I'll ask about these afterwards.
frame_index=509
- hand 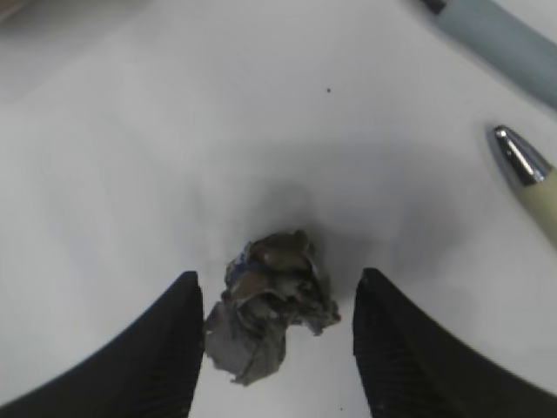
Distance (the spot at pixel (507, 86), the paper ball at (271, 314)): 8.5 cm
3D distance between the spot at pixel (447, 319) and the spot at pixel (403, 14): 9.2 cm
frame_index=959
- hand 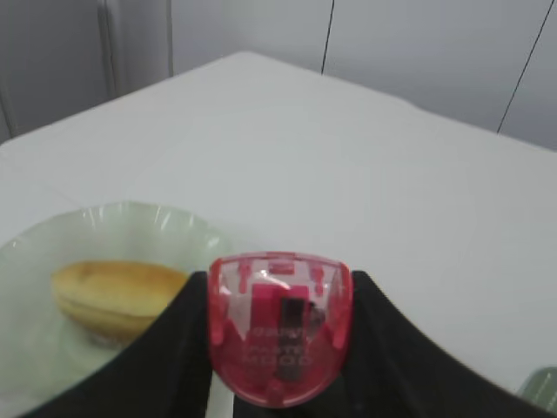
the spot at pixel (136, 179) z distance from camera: 56.1 cm
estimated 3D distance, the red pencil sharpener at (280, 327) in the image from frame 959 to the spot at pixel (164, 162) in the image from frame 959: 53.1 cm
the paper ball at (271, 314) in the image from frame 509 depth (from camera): 11.2 cm
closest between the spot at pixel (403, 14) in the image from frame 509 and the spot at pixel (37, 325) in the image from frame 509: The spot at pixel (403, 14) in the image from frame 509
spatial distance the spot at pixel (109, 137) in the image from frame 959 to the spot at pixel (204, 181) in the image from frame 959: 18.6 cm
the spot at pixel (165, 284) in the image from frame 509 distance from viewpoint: 14.3 cm
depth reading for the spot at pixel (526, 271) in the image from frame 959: 48.5 cm
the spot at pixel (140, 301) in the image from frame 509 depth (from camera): 14.7 cm
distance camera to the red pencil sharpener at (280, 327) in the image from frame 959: 10.1 cm
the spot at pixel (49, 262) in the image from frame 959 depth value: 39.4 cm
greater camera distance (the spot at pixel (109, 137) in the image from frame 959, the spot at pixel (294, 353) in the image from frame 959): The spot at pixel (109, 137) in the image from frame 959
